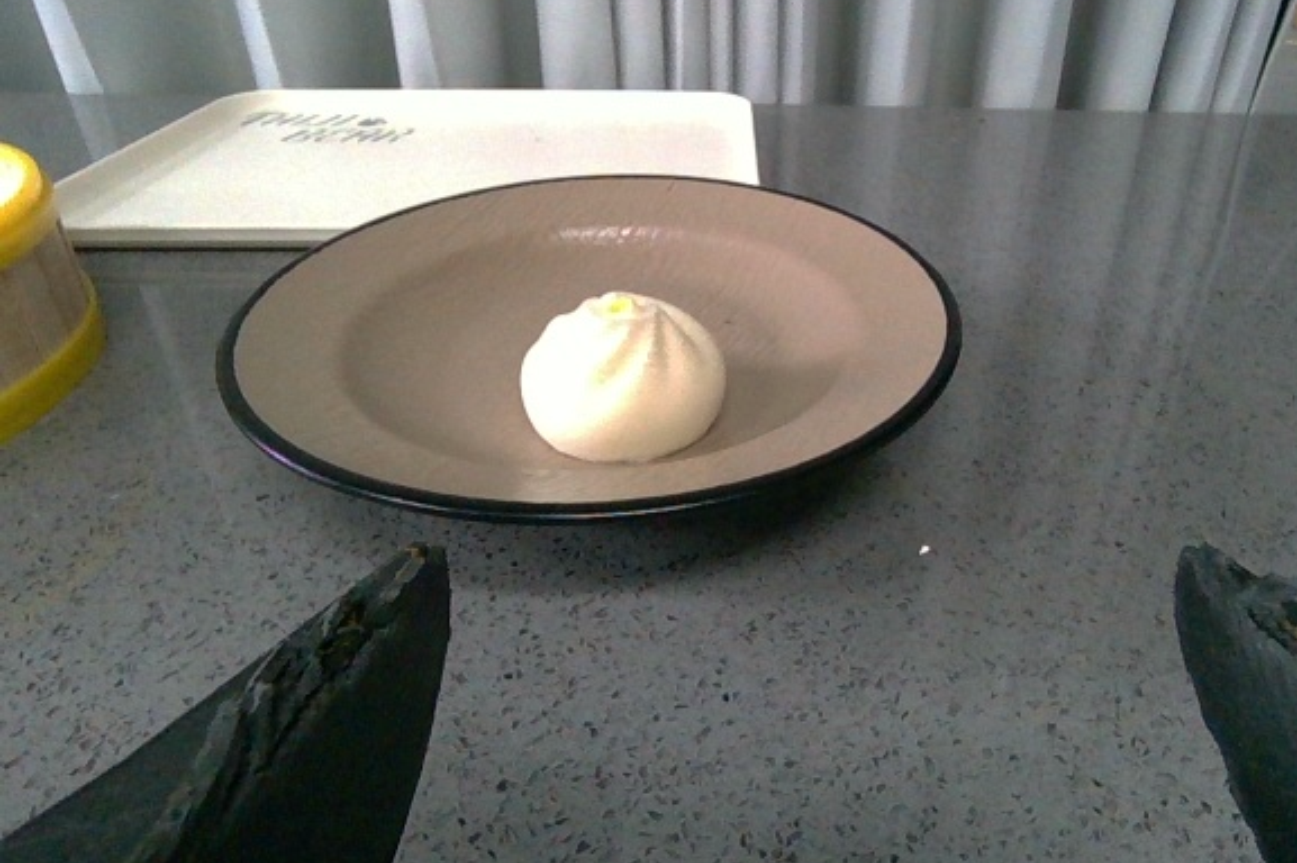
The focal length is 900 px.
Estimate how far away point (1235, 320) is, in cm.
38.2
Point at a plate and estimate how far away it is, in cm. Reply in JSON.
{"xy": [367, 369], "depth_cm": 28.5}
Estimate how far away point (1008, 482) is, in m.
0.283
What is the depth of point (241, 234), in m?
0.436
